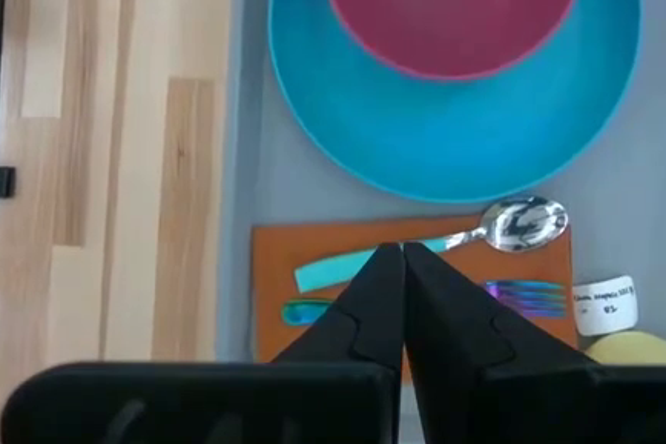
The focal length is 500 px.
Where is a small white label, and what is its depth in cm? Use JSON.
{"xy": [605, 300], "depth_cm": 35.5}
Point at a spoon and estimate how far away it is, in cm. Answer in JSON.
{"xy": [524, 220], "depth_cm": 34.7}
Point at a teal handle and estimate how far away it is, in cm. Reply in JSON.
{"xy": [332, 271], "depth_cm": 36.4}
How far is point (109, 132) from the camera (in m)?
0.389
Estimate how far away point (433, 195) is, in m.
0.344
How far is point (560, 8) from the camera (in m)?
0.300
